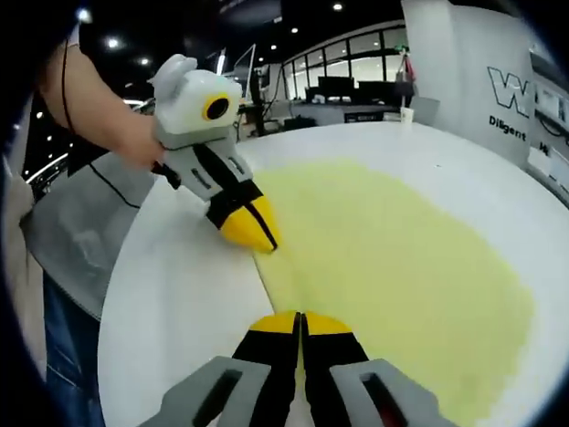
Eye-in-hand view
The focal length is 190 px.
The garment seen at (395, 260) is at a depth of 14 centimeters.
The real-world distance between the point at (216, 322) and the garment seen at (395, 260) is approximately 15 centimeters.
The point at (395, 299) is at a depth of 11 centimeters.
Of the point at (235, 157) and the point at (300, 152), the one with the larger depth is the point at (300, 152).
The point at (350, 239) and the point at (216, 322) differ in depth, and the closer of them is the point at (216, 322).
The 3D distance between the point at (331, 330) and the point at (300, 152) comes to 38 centimeters.
